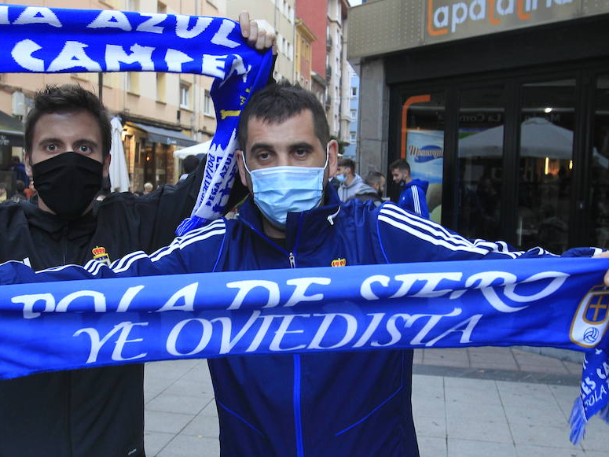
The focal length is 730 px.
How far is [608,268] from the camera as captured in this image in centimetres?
194

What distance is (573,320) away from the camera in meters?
2.02

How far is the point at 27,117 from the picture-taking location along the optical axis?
7.76 ft

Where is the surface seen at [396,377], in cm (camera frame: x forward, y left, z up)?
(199, -25, -41)

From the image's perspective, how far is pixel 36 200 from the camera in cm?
242

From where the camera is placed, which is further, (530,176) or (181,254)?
(530,176)

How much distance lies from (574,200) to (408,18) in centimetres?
334

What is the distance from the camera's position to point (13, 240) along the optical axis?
7.27 feet

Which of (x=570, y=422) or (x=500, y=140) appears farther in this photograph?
(x=500, y=140)

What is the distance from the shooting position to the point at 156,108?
32.5m

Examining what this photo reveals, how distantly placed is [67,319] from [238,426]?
537 mm

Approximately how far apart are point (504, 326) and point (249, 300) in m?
0.71

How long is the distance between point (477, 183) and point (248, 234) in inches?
319

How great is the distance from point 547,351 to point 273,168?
7553 millimetres

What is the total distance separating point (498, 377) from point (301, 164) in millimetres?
5887

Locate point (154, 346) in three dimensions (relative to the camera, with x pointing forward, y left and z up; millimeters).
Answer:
(1926, 404, -317)

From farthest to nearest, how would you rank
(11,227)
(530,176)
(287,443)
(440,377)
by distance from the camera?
(530,176) > (440,377) > (11,227) > (287,443)

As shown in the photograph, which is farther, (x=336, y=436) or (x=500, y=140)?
(x=500, y=140)

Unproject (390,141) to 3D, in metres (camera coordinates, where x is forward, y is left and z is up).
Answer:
(10.83, -1.25, 1.27)

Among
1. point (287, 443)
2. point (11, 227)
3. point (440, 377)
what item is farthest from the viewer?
point (440, 377)

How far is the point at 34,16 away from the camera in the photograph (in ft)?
8.24

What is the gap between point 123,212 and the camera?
2.44 metres

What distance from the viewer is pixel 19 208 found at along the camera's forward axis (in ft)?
7.59
